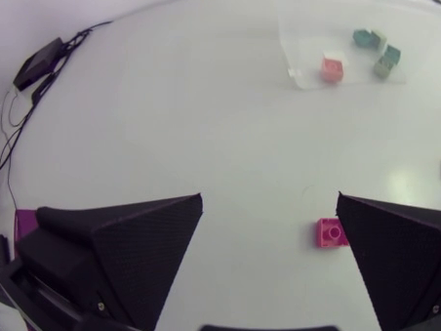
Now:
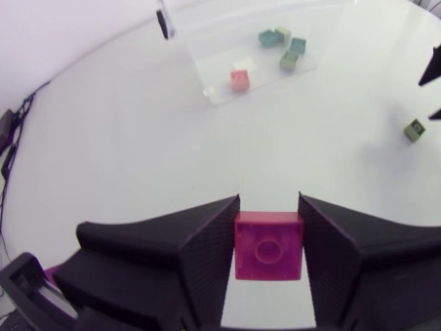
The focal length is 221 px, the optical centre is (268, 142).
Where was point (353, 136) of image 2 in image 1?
[429, 162]
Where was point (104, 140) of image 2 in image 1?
[161, 91]
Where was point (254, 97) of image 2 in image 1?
[339, 92]
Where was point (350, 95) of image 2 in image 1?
[431, 120]
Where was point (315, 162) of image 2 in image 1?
[390, 178]
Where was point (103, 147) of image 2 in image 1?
[157, 98]
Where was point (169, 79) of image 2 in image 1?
[250, 49]
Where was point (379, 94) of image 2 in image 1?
out of view
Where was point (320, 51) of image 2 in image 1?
[413, 66]
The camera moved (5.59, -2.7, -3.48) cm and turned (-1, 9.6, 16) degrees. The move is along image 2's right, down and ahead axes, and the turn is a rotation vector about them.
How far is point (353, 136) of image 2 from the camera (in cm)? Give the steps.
In image 1: (429, 162)
Lens distortion: too large to triangulate
Depth: about 34.9 cm
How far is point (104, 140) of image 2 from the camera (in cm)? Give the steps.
In image 1: (161, 91)
Lens distortion: too large to triangulate
Depth: about 33.5 cm
